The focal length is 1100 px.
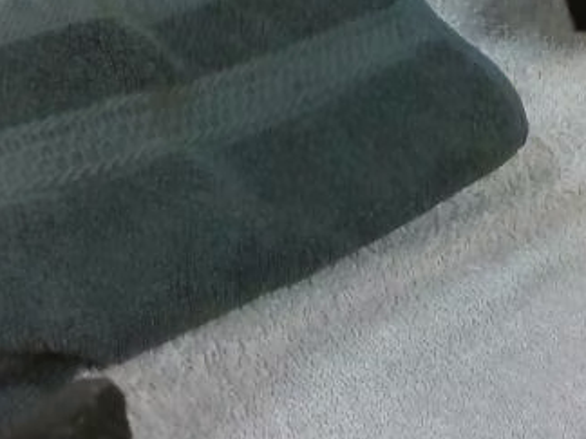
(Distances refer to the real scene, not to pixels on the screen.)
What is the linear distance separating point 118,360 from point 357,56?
0.553ft

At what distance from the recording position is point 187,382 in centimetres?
39.4

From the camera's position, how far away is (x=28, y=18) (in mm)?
422

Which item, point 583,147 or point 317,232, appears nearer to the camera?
point 317,232

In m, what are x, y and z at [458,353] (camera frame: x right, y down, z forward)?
(0.067, 0.054, 0.444)

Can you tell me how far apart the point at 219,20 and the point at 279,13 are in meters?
0.027

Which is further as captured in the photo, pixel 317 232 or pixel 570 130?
pixel 570 130

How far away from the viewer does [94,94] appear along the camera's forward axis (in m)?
0.421

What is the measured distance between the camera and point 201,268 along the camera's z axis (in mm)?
411

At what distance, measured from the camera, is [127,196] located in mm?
411

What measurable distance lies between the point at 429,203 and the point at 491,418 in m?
0.091

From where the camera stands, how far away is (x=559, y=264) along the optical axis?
0.483 m

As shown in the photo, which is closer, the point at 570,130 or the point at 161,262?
the point at 161,262

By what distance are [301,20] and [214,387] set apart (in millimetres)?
164

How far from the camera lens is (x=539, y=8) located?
21.20 inches

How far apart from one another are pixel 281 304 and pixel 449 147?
0.348 feet

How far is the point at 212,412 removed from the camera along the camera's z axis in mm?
394

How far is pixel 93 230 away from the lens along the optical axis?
0.401m

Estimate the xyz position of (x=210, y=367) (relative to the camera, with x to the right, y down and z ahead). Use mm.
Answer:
(-29, 53, 400)

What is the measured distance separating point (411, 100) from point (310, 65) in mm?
46

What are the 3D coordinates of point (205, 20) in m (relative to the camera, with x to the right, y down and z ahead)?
(-0.036, -0.081, 0.453)
